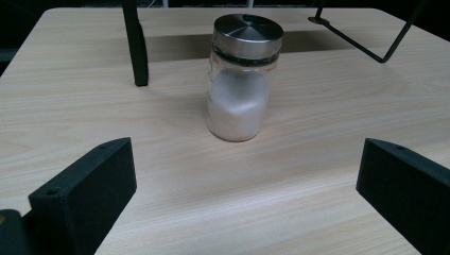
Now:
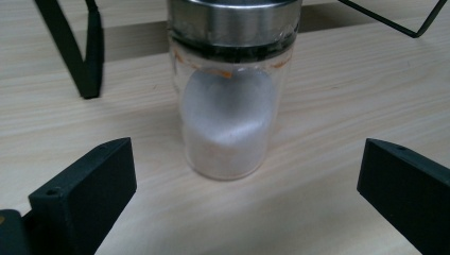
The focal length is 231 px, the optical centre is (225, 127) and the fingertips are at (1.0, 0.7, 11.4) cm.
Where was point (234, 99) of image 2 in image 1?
[243, 88]
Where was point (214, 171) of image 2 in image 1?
[227, 134]
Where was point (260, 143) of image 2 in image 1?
[257, 117]
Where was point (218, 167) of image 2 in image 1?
[229, 130]
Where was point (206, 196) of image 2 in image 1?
[220, 149]
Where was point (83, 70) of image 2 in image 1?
[139, 65]
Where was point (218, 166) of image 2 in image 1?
[229, 130]
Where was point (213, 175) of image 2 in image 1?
[226, 137]
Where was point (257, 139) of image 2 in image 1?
[255, 114]
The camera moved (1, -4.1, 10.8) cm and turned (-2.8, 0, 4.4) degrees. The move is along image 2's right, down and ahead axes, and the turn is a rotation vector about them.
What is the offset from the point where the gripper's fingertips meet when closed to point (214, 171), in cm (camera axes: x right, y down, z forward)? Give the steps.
Same point in image 1: (227, 134)
Lens distortion: small
Corrected for the turn = (227, 134) rotated by (2.8, 0, -4.4) degrees = (227, 123)
Parallax in y = 123 - 171 = -48 px
Pixels from centre = 123 - 127 = -4 px
Depth = (focal length * move down - pixels from centre * move ahead) / parallax = (231 * (-4.1) - (-4) * 10.8) / (-48) = (-947.1 - (-43.2)) / (-48) = -903.9 / (-48) = 18.8 cm
Right of the camera = (x - centre x) * depth / focal length = (214 - 225) * 18.8 / 231 = -0.9 cm
Down from the camera = (y - centre y) * depth / focal length = (171 - 127) * 18.8 / 231 = 3.6 cm
From the fingertips = (right, down, depth) - fingertips = (-0.9, 3.6, 18.8) - (1.0, 0.7, 11.4) = (-1.9, 2.9, 7.4) cm
Between the fingers? no
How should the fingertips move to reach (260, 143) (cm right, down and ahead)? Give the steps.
Same point in image 1: (257, 117)
Lens distortion: small
Corrected for the turn = (257, 117) rotated by (2.8, 0, -4.4) degrees = (256, 103)
Parallax in y = 103 - 143 = -40 px
Pixels from centre = 103 - 127 = -24 px
Depth = (focal length * move down - pixels from centre * move ahead) / parallax = (231 * (-4.1) - (-24) * 10.8) / (-40) = (-947.1 - (-259.2)) / (-40) = -687.9 / (-40) = 17.2 cm
Right of the camera = (x - centre x) * depth / focal length = (260 - 225) * 17.2 / 231 = 2.6 cm
Down from the camera = (y - centre y) * depth / focal length = (143 - 127) * 17.2 / 231 = 1.2 cm
From the fingertips = (right, down, depth) - fingertips = (2.6, 1.2, 17.2) - (1.0, 0.7, 11.4) = (1.6, 0.5, 5.8) cm
Between the fingers? no
